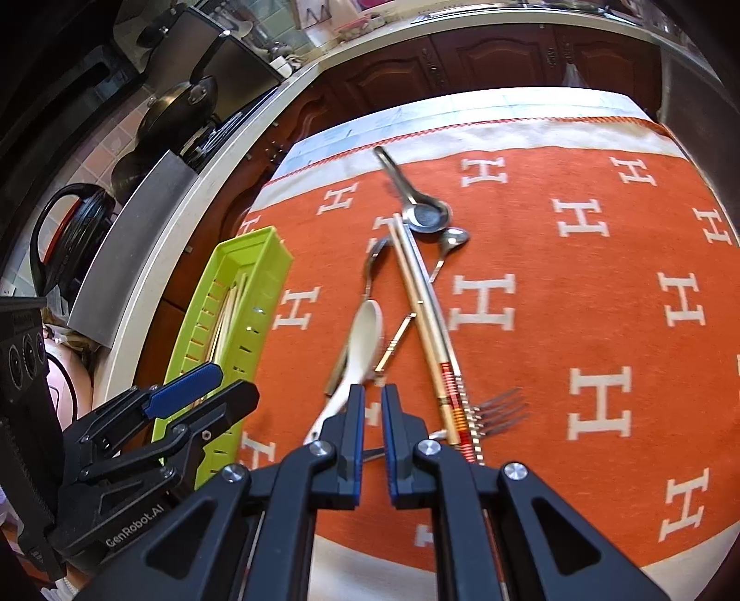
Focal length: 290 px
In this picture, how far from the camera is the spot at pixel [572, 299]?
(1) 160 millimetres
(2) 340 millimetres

1

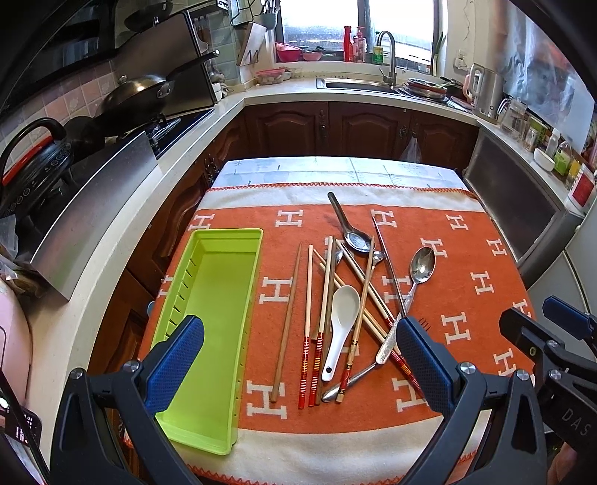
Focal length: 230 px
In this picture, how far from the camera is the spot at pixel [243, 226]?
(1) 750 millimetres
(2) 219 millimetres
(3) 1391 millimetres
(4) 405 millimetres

4

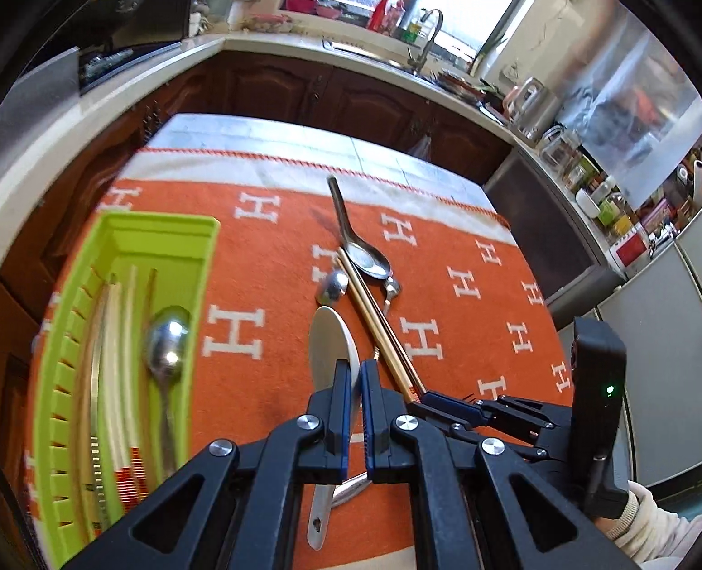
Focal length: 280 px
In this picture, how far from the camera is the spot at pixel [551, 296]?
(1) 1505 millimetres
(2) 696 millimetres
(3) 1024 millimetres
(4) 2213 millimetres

2

